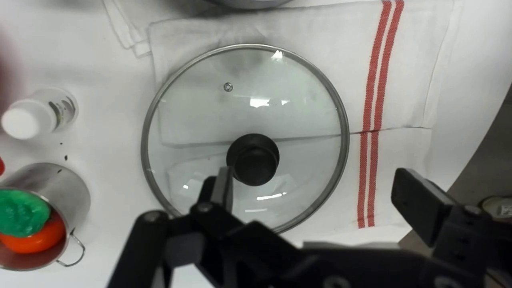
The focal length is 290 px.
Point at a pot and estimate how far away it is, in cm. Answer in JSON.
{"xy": [47, 180], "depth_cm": 30.5}
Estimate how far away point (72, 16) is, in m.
0.296
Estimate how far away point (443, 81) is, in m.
0.376
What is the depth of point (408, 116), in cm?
37.8
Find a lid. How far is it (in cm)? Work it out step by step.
Pixel: (246, 113)
Edge pixels: (146, 118), (347, 150)
Apparent size = √((347 − 146)² + (150 − 118)²) = 204 px
Physical size ≈ 24.6 cm
Distance = focal length × physical size / apparent size = 290 × 24.6 / 204 = 35.0 cm
